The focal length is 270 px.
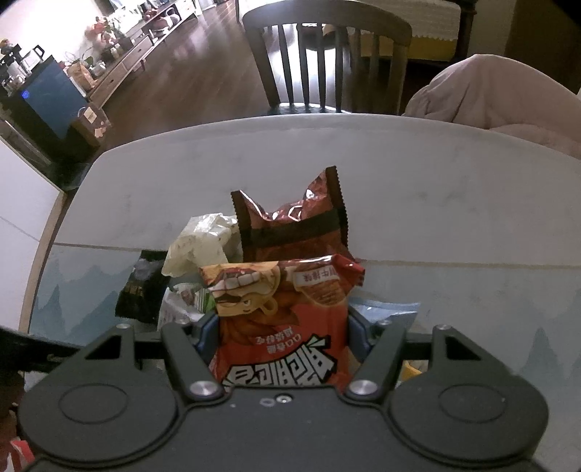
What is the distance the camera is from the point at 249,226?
0.683 feet

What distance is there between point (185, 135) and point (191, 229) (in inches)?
7.51

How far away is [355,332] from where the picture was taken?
0.364 feet

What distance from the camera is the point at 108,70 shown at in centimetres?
164.0

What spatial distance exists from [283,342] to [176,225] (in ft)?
0.694

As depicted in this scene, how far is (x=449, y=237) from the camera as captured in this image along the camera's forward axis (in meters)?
0.221

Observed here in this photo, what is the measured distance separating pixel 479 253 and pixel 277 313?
0.683 ft

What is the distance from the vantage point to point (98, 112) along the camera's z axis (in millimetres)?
1550

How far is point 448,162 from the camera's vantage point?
0.822 ft

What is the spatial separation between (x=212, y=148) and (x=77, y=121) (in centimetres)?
195.5

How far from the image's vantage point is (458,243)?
217 millimetres

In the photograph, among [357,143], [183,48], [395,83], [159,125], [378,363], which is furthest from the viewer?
[183,48]

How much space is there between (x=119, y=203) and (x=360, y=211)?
304mm

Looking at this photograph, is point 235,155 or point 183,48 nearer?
point 235,155

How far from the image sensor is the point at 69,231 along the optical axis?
1.054 ft

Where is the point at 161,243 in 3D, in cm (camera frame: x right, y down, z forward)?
(-13.5, -0.5, 27.4)

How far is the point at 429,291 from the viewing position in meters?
0.207

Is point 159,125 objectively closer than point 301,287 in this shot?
No

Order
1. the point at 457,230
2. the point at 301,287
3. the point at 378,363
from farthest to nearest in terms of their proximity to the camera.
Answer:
the point at 457,230 → the point at 301,287 → the point at 378,363

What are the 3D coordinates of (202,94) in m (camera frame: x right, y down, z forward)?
(-0.598, -1.103, 1.669)

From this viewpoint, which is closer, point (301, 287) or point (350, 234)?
point (301, 287)

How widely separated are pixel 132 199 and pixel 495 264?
422 millimetres

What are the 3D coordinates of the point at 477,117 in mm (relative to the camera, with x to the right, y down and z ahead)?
(381, -260, 393)
